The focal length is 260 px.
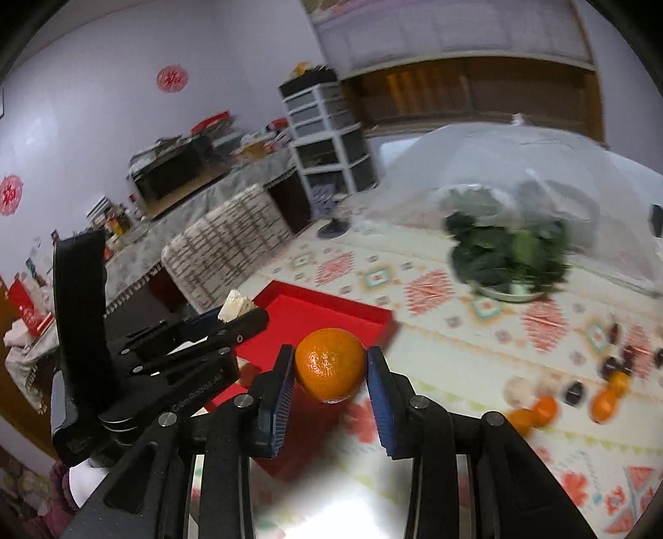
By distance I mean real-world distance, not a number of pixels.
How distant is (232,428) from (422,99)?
5.498 ft

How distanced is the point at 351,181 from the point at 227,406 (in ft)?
4.944

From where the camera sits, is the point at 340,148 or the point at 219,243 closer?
the point at 219,243

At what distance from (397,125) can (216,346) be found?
1.628 meters

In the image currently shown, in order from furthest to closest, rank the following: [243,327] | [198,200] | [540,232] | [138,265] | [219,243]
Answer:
[198,200] → [138,265] → [219,243] → [540,232] → [243,327]

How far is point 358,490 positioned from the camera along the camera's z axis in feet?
0.571

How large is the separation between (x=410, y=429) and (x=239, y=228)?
758 mm

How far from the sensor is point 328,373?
9.9 centimetres

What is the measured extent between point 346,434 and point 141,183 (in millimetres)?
1352

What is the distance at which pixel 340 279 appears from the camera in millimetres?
449

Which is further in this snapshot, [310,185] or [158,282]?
[310,185]

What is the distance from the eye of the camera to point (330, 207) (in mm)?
555

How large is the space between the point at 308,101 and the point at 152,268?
4.063 feet

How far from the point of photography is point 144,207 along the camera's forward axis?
3.325ft

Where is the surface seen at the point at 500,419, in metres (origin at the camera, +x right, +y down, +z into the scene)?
(0.055, 0.047, 0.059)

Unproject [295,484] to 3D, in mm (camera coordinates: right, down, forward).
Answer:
(-36, 217, 191)

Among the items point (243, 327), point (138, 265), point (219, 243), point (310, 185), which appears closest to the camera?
point (243, 327)

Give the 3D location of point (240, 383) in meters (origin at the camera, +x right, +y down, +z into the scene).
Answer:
(-0.118, 0.146, 0.295)

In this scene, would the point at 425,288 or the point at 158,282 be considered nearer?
the point at 425,288

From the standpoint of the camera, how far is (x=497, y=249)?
0.293m

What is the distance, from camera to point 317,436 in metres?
0.216

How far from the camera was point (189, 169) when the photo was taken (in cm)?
114.9

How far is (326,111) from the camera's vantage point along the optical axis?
4.142 feet
